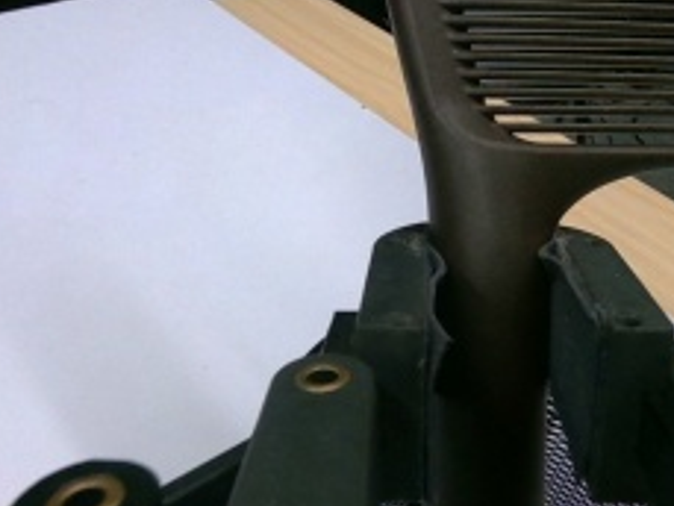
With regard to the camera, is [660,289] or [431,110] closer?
[431,110]

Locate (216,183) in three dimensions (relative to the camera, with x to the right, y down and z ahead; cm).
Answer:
(-5.3, -3.2, 30.2)

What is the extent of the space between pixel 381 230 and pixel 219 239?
6.8 centimetres

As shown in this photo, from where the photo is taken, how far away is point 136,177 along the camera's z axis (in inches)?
11.97

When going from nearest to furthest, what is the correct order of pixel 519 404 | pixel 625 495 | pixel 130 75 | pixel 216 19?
pixel 625 495 < pixel 519 404 < pixel 130 75 < pixel 216 19

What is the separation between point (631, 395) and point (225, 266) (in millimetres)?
212

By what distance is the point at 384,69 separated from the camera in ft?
1.354

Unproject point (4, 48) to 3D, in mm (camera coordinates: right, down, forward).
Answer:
(-181, -114, 382)

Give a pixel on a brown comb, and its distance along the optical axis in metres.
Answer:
(548, 77), 0.088 metres

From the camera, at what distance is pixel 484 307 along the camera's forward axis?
0.300ft

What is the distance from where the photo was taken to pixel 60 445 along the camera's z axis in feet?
0.694

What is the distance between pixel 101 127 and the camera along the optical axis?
332mm

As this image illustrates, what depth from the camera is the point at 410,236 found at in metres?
0.098

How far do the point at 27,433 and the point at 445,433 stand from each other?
166mm

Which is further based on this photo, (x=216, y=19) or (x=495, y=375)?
(x=216, y=19)

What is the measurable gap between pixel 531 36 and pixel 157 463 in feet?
0.563

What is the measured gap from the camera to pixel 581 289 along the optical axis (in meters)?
0.075

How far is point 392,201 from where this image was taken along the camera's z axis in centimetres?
29.4
